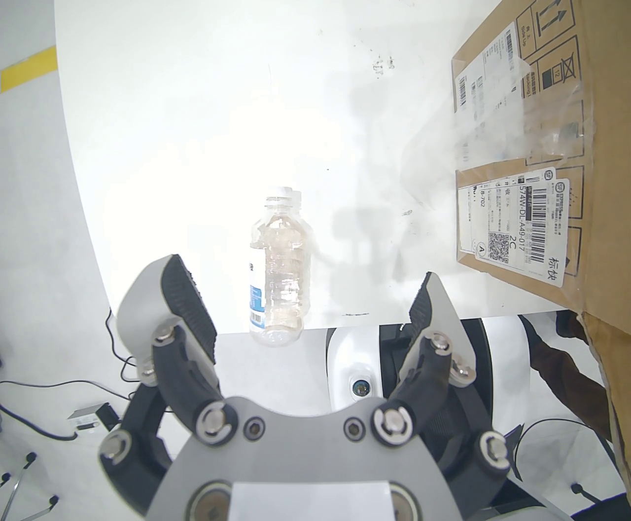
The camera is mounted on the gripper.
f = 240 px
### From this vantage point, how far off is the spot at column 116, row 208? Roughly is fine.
0.31 m

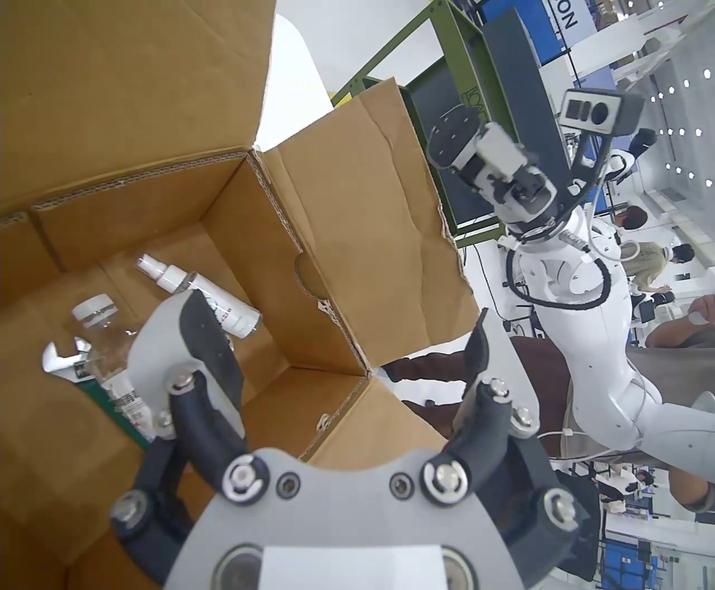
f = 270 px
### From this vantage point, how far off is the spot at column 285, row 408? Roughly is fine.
0.28 m

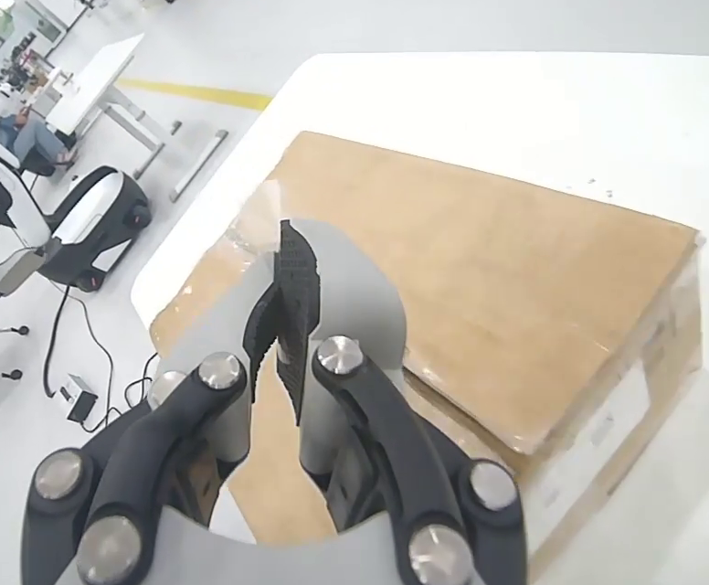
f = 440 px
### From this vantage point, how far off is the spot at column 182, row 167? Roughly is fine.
2.30 m

